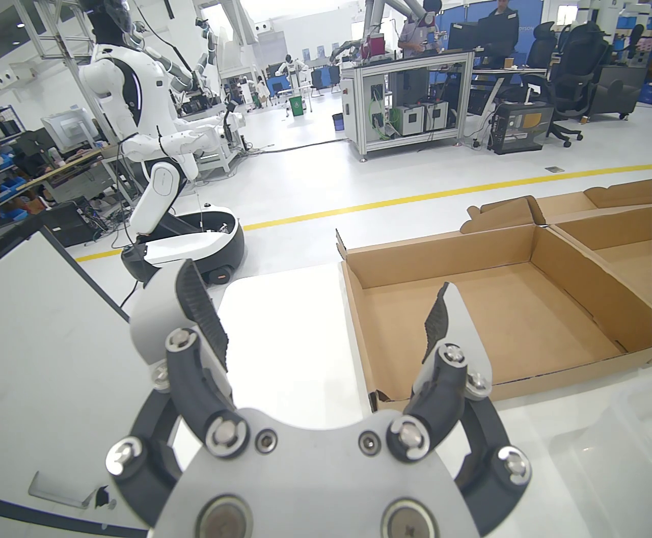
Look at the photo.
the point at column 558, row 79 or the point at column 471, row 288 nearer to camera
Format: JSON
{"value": "point at column 471, row 288"}
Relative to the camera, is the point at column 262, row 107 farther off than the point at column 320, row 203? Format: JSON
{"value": true}
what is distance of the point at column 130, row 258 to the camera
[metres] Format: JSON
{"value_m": 1.4}
